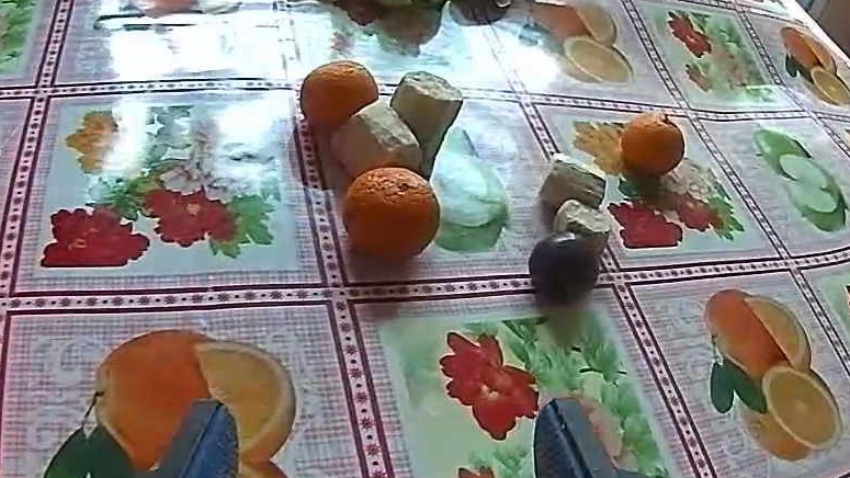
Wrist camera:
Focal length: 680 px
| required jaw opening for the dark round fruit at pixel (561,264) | 28 millimeters. |
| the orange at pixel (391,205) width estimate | 36 millimeters. |
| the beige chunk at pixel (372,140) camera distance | 276 millimeters. |
